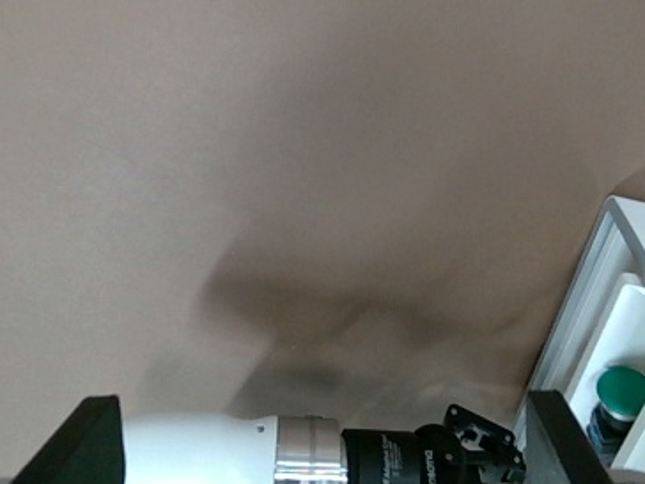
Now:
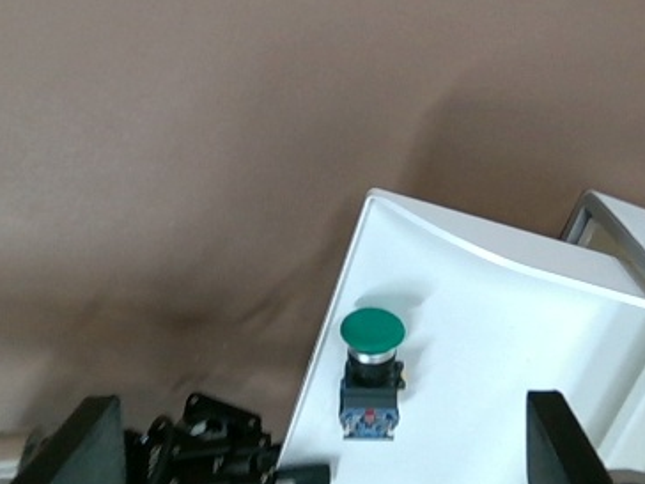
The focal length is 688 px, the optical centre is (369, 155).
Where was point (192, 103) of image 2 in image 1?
[235, 154]
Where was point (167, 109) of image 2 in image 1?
[214, 160]
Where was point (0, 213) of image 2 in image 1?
[86, 257]
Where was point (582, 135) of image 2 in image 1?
[601, 147]
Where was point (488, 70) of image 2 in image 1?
[503, 98]
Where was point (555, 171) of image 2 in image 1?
[578, 180]
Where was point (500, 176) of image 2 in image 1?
[525, 189]
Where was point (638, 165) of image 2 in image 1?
out of view
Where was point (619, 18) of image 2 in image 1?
[628, 38]
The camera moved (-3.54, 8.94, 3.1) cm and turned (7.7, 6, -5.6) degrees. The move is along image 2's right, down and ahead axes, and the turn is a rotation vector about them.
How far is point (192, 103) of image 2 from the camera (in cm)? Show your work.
Same point in image 1: (235, 154)
Lens distortion: small
With the camera's turn undone = (235, 154) rotated by (-7.7, -6, 5.6) degrees = (153, 231)
Disparity in y = 231 - 103 = 128 px
Pixels from centre = 231 - 155 = 76 px
Depth = (focal length × move down - pixels from centre × move ahead) / disparity = (688 × 8.94 - 76 × 3.1) / 128 = (6150.72 - 235.6) / 128 = 5915.12 / 128 = 46.2 cm
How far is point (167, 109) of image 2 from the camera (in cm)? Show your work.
Same point in image 1: (214, 160)
Lens distortion: small
With the camera's turn undone = (214, 160) rotated by (-7.7, -6, 5.6) degrees = (130, 235)
Disparity in y = 235 - 109 = 126 px
Pixels from centre = 235 - 155 = 80 px
Depth = (focal length × move down - pixels from centre × move ahead) / disparity = (688 × 8.94 - 80 × 3.1) / 126 = (6150.72 - 248) / 126 = 5902.72 / 126 = 46.8 cm
